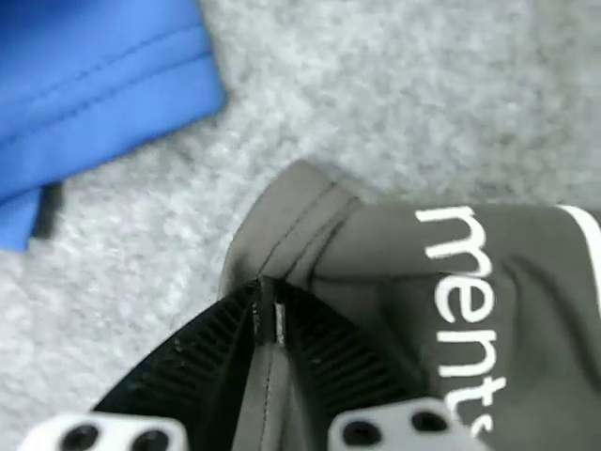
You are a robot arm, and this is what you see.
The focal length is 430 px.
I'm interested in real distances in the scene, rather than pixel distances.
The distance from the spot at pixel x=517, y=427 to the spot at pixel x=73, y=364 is 5.9 inches.
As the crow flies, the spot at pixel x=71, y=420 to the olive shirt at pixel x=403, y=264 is 3.9 inches.
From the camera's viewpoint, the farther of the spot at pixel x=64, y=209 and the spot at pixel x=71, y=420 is the spot at pixel x=64, y=209.
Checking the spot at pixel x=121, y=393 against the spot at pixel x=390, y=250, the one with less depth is the spot at pixel x=121, y=393.
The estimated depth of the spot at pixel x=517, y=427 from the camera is 5.5 inches.
